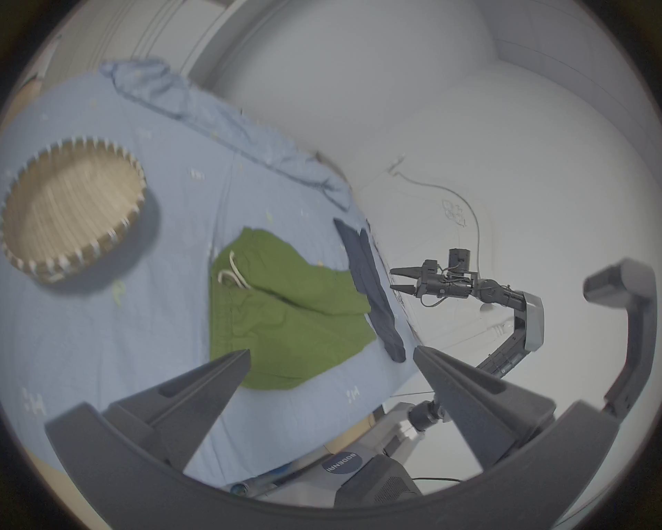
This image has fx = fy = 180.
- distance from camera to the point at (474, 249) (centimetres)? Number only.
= 81.1
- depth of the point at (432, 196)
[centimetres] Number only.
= 104.1
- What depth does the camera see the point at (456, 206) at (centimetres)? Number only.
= 92.3
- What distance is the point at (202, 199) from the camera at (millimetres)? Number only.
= 349
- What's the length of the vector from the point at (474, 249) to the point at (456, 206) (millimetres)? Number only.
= 293
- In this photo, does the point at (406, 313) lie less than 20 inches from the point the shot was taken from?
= no
